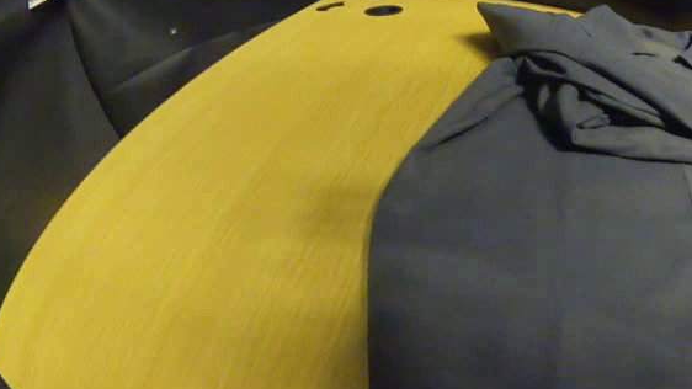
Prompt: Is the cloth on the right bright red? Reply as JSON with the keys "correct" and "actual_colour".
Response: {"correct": false, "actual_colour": "dark grey"}

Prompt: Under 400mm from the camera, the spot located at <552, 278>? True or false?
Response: true

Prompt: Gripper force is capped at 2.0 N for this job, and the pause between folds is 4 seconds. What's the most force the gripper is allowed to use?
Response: The gripper force is capped at 2.0 N.

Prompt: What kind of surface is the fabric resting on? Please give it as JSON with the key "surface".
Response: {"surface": "a yellowish wood-grain tabletop with a curved edge"}

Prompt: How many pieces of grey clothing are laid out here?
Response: Just one.

